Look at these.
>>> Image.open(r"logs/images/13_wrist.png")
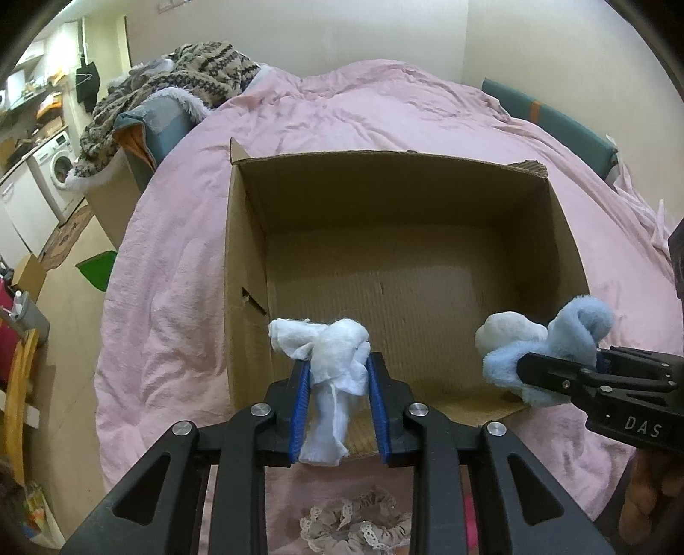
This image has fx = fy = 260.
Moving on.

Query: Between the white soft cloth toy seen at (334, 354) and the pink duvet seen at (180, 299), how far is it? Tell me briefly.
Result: Around 9.0 inches, point to point.
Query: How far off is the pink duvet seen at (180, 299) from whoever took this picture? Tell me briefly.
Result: Approximately 10.0 inches.
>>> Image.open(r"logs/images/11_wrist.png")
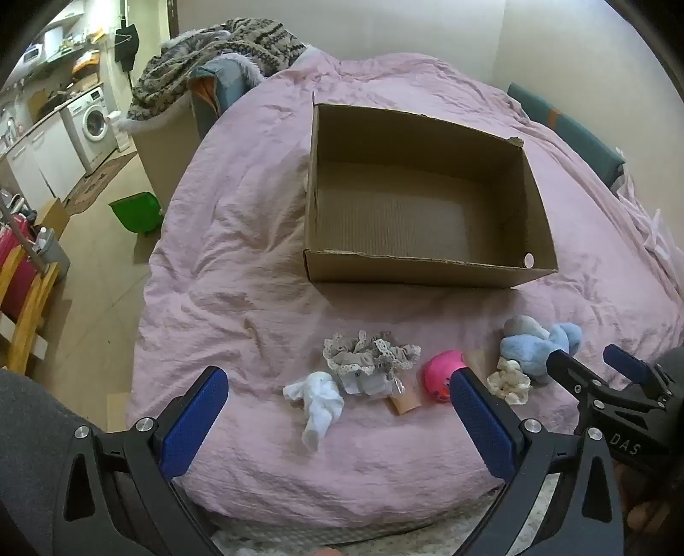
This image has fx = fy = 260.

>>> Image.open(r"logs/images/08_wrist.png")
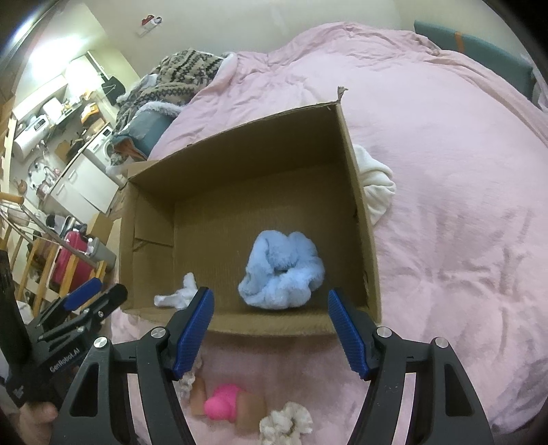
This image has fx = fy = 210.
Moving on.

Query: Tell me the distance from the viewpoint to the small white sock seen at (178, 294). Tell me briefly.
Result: It's roughly 10.0 inches from the lens.
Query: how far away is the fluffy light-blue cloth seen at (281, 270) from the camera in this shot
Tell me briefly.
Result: It's roughly 8.0 inches from the lens.
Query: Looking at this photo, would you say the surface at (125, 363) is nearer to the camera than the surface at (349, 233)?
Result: yes
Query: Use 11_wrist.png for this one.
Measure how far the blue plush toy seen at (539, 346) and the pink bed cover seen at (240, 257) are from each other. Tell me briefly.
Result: Somewhere around 13.5 inches.
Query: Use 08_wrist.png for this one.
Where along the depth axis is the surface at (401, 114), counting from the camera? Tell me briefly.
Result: It's 12.8 inches away.
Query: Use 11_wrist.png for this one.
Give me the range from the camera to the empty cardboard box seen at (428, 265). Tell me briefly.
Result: I'd estimate 8.8 inches.
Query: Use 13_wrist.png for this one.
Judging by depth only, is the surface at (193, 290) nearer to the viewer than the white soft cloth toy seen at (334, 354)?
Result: no
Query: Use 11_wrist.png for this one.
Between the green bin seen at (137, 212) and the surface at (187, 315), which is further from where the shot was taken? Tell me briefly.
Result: The green bin seen at (137, 212), it's more distant.
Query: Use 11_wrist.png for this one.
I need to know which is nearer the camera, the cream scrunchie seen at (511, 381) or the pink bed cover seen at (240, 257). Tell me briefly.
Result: The cream scrunchie.
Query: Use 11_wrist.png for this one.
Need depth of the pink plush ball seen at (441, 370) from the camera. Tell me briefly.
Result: The camera is 8.5 inches from the pink plush ball seen at (441, 370).
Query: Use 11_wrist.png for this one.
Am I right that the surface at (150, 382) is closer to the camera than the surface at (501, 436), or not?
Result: no
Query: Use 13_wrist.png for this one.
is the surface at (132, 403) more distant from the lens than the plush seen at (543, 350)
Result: yes
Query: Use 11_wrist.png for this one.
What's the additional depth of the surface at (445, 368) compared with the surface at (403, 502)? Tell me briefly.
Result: My estimate is 2.7 inches.
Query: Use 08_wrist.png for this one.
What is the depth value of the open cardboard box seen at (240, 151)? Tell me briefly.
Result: I'd say 8.6 inches.
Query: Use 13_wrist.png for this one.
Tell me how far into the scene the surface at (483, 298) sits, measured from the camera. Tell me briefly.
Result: Estimated at 9.8 inches.
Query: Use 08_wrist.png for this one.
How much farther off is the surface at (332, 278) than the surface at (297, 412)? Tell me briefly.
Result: 2.6 inches, approximately.
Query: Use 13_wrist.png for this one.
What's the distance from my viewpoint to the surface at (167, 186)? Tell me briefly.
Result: The depth is 12.9 inches.
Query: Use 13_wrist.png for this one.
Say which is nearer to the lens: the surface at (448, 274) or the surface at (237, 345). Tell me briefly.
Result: Going with the surface at (237, 345).
